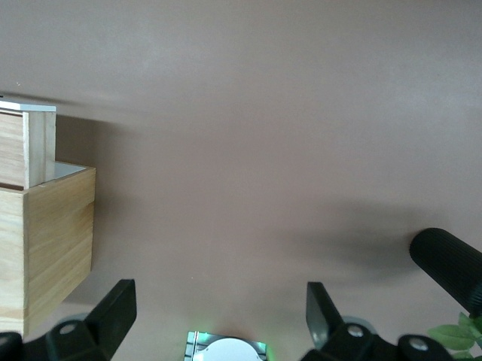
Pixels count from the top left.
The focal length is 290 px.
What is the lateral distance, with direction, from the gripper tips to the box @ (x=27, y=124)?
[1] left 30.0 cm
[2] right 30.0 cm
[1] left 30.0 cm
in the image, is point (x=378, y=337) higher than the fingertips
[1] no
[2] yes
[1] no
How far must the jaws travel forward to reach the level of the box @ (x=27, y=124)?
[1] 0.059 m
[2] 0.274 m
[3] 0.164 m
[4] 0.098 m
[2] 0.274 m
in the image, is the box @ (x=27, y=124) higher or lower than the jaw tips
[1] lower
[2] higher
[2] higher
